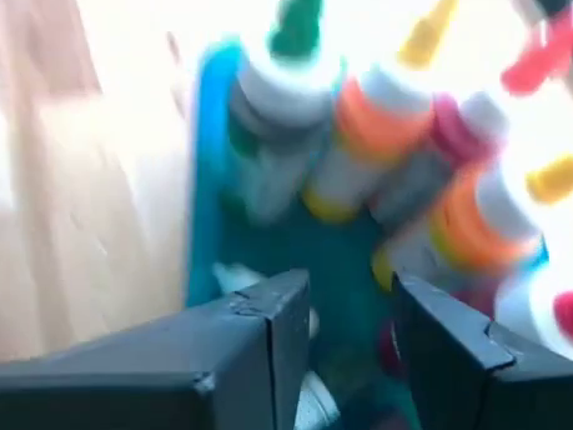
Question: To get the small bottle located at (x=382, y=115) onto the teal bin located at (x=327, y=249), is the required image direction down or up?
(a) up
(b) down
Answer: (b)

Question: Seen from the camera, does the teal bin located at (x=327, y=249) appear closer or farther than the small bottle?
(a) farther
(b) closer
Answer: (a)

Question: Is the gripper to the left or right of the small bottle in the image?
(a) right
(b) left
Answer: (b)

